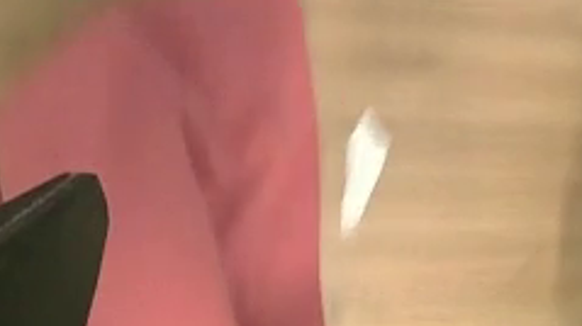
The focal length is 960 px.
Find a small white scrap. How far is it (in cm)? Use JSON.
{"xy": [364, 166], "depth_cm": 25.2}
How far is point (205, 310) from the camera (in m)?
0.24
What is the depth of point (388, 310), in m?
0.26
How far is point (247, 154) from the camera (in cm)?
23.8
